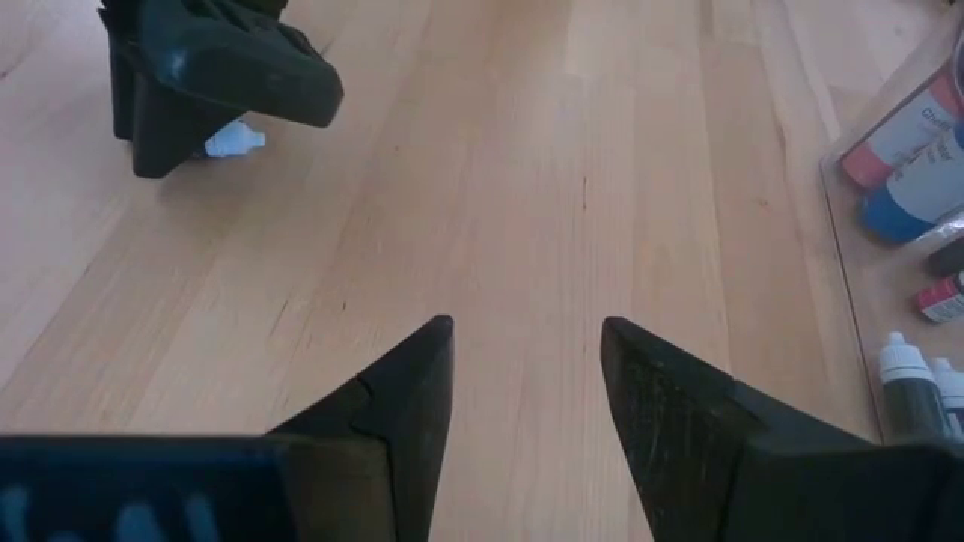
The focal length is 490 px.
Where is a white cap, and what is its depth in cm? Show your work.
Pixel: (901, 362)
Endpoints: (904, 338), (907, 379)
Span in pixels = √((907 − 904)² + (379 − 338)²) = 41 px
Physical span ≈ 1.8 cm
Distance = focal length × physical span / span in pixels = 490 × 1.8 / 41 = 21.5 cm
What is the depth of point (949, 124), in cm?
22.3
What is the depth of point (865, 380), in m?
0.223
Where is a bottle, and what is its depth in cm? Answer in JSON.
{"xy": [912, 393], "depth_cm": 20.2}
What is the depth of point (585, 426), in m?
0.195
